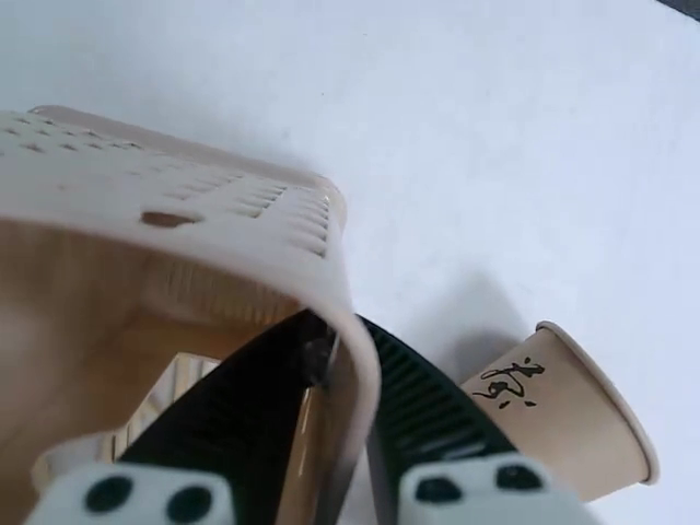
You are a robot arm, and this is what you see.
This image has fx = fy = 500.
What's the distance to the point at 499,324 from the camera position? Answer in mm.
Around 255 millimetres.

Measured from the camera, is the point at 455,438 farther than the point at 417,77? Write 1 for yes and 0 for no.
0

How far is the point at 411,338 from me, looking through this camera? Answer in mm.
Around 250 millimetres.

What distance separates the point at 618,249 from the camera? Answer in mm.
Around 264 millimetres.

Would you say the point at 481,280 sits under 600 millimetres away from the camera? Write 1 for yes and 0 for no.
1

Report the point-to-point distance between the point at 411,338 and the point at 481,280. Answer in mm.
Around 47 millimetres.

